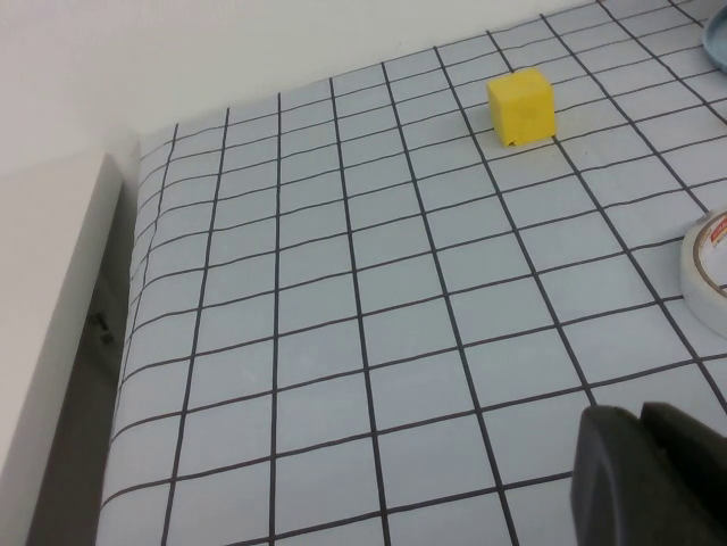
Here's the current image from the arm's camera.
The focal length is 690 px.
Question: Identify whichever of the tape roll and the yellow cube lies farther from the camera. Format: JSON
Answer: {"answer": "yellow cube"}

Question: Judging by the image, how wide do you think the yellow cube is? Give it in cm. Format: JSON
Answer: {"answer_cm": 4.1}

